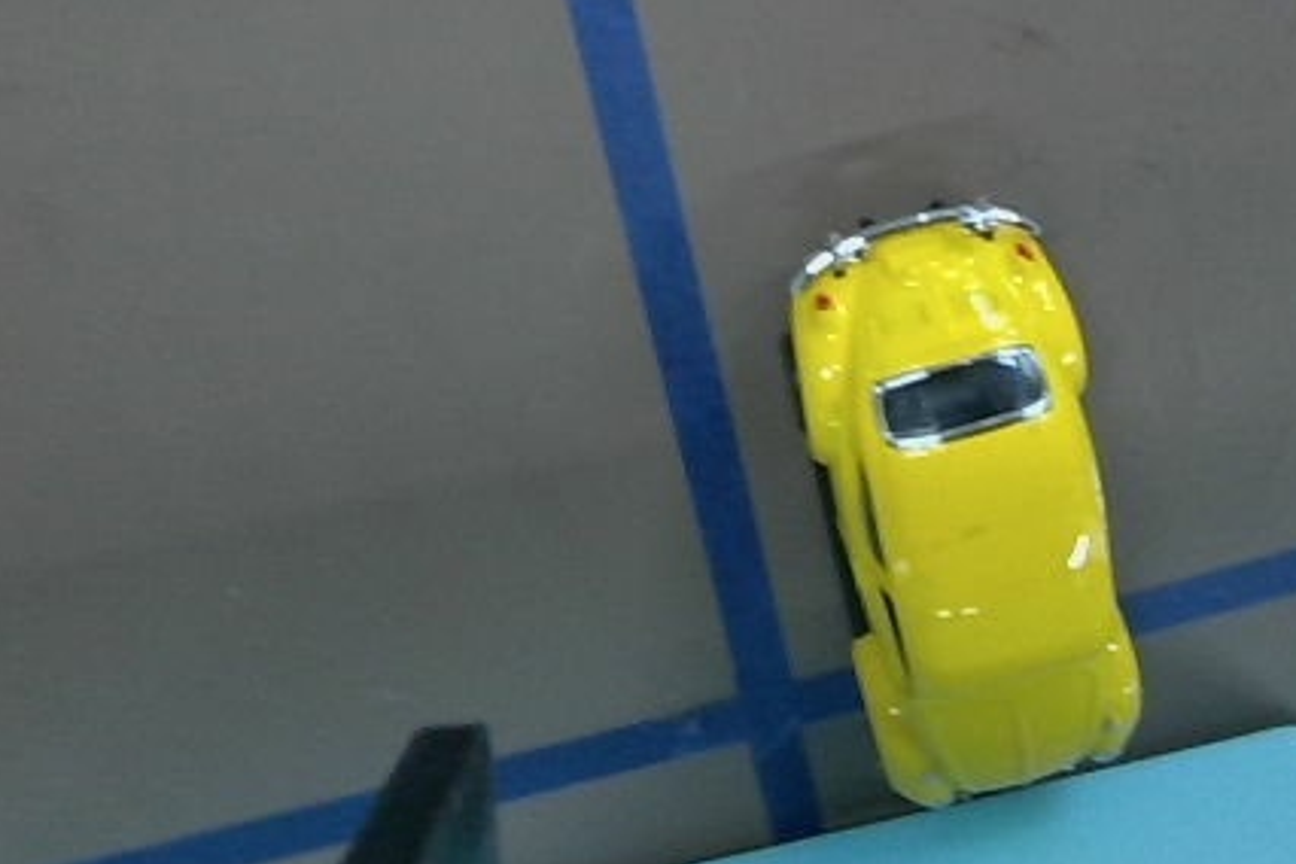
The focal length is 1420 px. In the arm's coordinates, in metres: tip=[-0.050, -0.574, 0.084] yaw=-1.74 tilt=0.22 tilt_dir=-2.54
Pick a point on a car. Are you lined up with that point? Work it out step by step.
Car: at (935, 330)
Going straight down, the gripper lands at: (811, 475)
Gap right in the picture ≈ 0.019 m
Gap up in the picture ≈ 0.027 m
Picture right, in the arm's axes = (cos(yaw), sin(yaw)) = (cos(-1.74), sin(-1.74)) = (-0.168, -0.986)
Picture up, in the arm's axes = (-sin(yaw), cos(yaw)) = (0.986, -0.168)
Move = gap right · picture right + gap up · picture up = 0.019 · (-0.168, -0.986) + 0.027 · (0.986, -0.168) = (0.023, -0.023) m
Goal = tip + move = (-0.050, -0.574) + (0.023, -0.023) = (-0.027, -0.597) m
Length of the move = √(0.023² + (-0.023)²) = 0.033 m
Lined up (within 0.02 m)? 0.033 ≥ 0.02, so no
